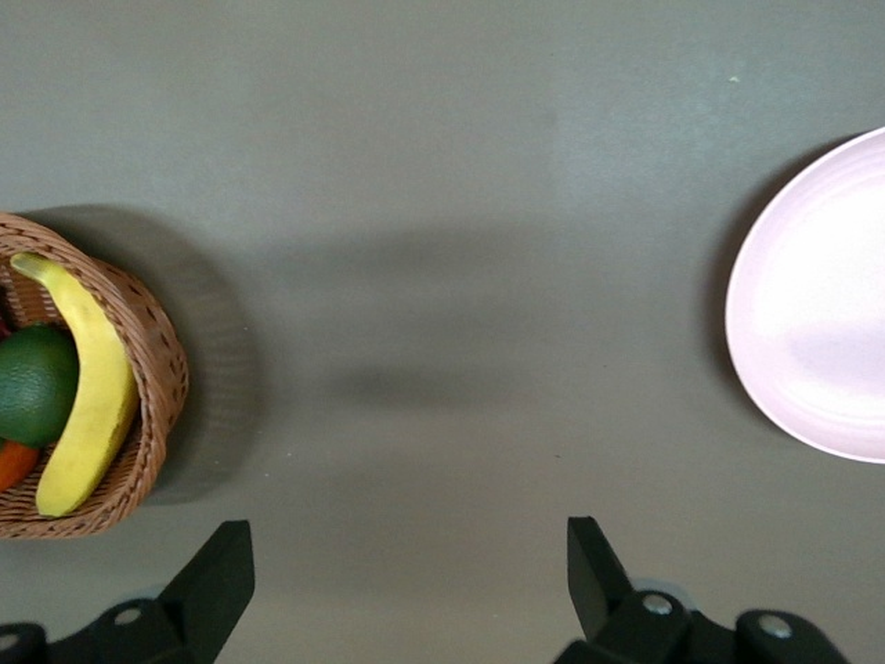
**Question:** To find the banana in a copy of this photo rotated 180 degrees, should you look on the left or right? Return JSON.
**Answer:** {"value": "right"}

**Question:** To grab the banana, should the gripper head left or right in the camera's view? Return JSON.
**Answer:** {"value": "left"}

